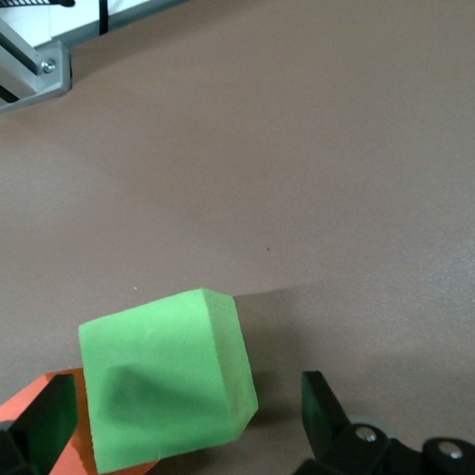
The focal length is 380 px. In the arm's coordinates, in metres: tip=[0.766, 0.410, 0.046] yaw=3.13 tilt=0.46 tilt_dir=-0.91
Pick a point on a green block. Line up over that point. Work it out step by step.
Green block: at (169, 385)
Going straight down, the gripper lands at: (189, 378)
Error right in the picture ≈ -0.003 m
Error up in the picture ≈ -0.001 m
Picture right, in the arm's axes = (cos(yaw), sin(yaw)) = (cos(3.13), sin(3.13)) = (-1.000, 0.012)
Picture up, in the arm's axes = (-sin(yaw), cos(yaw)) = (-0.012, -1.000)
Move = error right × picture right + error up × picture up = -0.003 × (-1.000, 0.012) + (-0.001) × (-0.012, -1.000) = (0.003, 0.001) m
Goal = tip + move = (0.766, 0.410) + (0.003, 0.001) = (0.769, 0.411) m
Length of the move = √(0.003² + 0.001²) = 0.003 m
Lined up before moving (within 0.02 m)? 0.003 < 0.02, so yes
